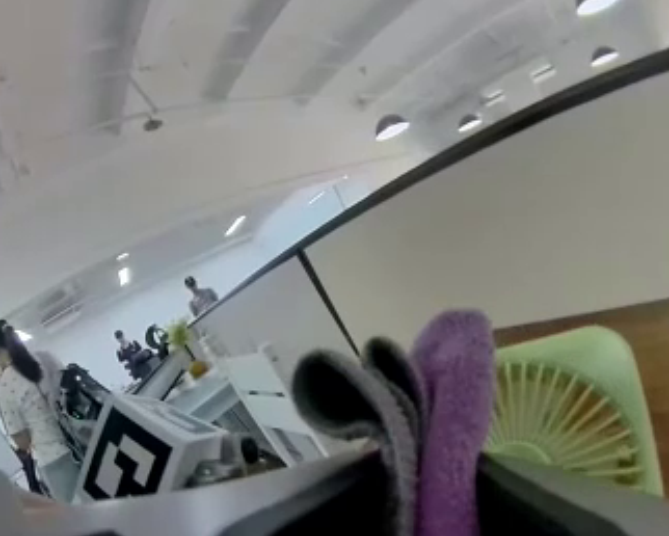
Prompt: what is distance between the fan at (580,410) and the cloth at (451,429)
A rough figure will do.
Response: 8 centimetres

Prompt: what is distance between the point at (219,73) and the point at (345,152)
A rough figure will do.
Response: 237 centimetres

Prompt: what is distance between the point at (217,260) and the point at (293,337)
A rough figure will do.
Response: 561 centimetres

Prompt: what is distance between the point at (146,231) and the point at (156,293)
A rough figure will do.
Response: 187 centimetres

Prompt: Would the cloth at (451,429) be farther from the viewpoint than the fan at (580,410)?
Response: No

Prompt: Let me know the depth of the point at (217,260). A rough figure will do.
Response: 611 centimetres

